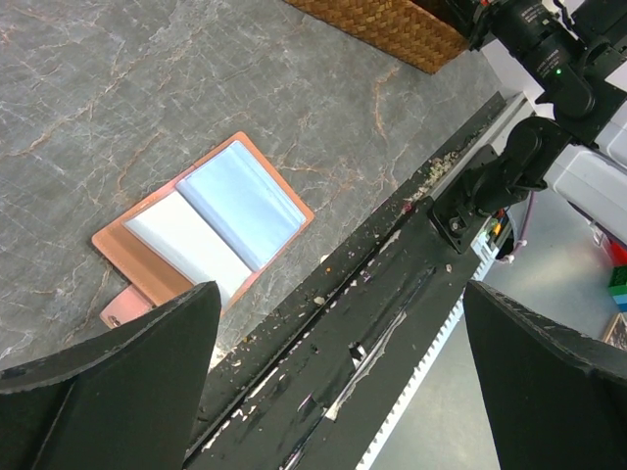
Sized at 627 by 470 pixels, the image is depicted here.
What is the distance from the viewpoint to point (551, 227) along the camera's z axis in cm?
65.5

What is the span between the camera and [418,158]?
1.720ft

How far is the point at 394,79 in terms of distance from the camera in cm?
54.0

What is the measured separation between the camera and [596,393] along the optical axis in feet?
0.219

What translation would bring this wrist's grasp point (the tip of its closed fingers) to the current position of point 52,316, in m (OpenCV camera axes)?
(-0.176, 0.033, 0.134)

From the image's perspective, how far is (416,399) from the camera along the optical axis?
417mm

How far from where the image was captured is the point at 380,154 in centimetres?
48.9

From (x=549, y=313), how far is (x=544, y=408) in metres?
0.584

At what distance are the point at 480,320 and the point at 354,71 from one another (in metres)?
0.436

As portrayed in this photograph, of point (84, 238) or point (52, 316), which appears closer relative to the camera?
point (52, 316)

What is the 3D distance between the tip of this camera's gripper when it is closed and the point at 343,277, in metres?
0.271

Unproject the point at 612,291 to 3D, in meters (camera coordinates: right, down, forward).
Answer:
(0.529, 0.100, 0.703)

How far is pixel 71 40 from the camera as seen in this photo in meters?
0.337

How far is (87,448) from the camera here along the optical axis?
0.075 meters

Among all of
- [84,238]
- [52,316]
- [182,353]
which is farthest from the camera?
[84,238]

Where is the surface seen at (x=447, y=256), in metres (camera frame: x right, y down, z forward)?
(0.161, 0.025, 0.497)

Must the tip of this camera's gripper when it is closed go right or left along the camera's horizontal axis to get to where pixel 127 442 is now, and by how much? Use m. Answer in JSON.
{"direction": "left", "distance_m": 0.047}

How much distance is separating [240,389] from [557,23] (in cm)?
48.1

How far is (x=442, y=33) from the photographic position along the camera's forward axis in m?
0.509

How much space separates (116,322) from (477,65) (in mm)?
642

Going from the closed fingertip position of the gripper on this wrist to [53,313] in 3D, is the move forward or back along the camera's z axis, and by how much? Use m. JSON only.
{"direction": "forward", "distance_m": 0.134}

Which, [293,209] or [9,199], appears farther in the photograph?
[293,209]

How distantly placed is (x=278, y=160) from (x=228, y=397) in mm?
214

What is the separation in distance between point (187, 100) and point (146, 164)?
7.3 cm

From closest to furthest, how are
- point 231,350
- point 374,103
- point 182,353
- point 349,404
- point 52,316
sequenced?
1. point 182,353
2. point 52,316
3. point 231,350
4. point 349,404
5. point 374,103

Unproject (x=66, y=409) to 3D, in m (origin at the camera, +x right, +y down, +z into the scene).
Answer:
(-0.039, 0.028, 0.069)
